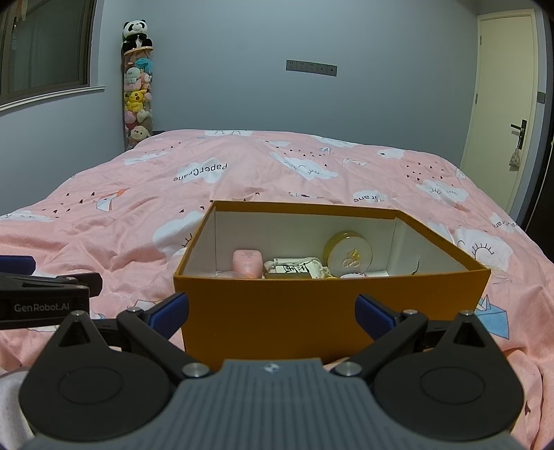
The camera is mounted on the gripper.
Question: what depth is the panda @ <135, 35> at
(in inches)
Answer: 59.9 in.

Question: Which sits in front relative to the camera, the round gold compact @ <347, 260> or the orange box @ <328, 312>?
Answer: The orange box.

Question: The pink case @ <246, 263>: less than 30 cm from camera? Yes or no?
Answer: No.

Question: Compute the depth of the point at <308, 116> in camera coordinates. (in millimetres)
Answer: 2082 mm.

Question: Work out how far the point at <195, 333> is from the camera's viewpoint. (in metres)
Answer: 0.180 m.

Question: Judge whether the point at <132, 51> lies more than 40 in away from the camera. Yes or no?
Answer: Yes.

